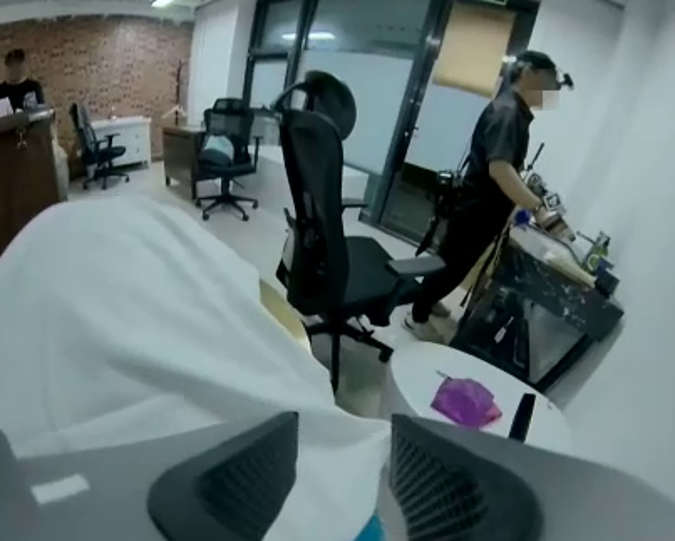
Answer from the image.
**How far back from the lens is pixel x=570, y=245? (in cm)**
111.2

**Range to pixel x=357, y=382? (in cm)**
116.9

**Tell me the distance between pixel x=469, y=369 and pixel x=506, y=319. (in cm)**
42.9

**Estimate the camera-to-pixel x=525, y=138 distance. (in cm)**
84.9

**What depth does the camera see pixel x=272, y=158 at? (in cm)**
252.3

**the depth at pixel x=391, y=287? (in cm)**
99.4

